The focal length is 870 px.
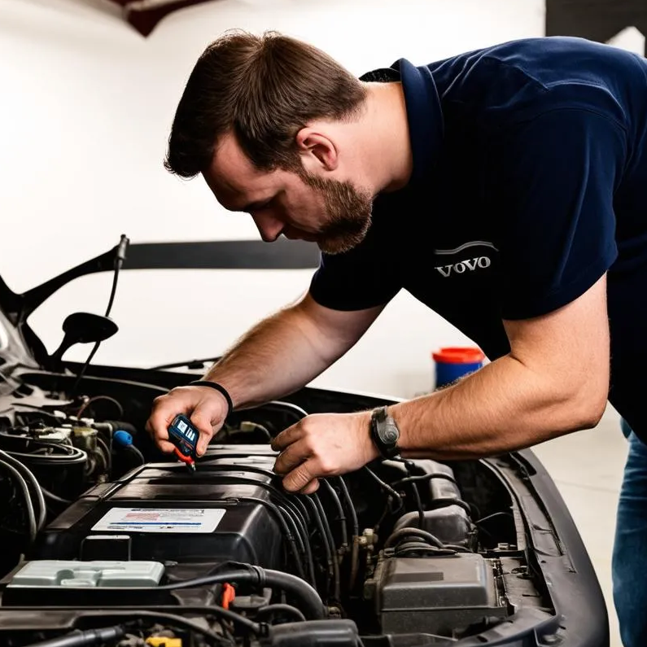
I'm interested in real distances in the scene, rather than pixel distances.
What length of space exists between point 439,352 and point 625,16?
8.38 feet

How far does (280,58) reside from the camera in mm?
1387

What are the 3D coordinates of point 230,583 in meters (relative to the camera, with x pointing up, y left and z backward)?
(-0.36, 0.13, -1.21)

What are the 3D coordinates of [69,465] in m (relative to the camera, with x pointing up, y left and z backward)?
(-0.27, 0.48, -1.66)

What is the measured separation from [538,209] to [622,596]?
1015 mm

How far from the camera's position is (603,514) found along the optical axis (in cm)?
390

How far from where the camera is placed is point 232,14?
772 cm

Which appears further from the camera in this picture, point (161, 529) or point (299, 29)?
point (299, 29)

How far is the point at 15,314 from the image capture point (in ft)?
8.11

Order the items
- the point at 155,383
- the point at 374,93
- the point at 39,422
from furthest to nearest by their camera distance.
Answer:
the point at 155,383, the point at 39,422, the point at 374,93

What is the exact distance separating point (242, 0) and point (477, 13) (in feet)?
7.12

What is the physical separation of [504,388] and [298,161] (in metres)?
0.48

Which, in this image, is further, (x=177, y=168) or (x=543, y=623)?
(x=177, y=168)

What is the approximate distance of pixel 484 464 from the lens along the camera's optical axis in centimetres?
189

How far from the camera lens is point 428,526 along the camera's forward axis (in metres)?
1.54

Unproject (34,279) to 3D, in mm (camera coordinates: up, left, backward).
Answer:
(380, 2500, -7541)

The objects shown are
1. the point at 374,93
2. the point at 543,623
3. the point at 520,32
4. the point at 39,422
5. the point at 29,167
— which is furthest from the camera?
the point at 29,167

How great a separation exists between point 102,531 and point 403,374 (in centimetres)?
558

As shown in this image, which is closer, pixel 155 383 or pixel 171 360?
pixel 155 383

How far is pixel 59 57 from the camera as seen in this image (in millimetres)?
7618

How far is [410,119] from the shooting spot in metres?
1.40

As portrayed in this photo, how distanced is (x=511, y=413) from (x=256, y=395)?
0.70 meters

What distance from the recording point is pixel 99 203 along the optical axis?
8.04 m
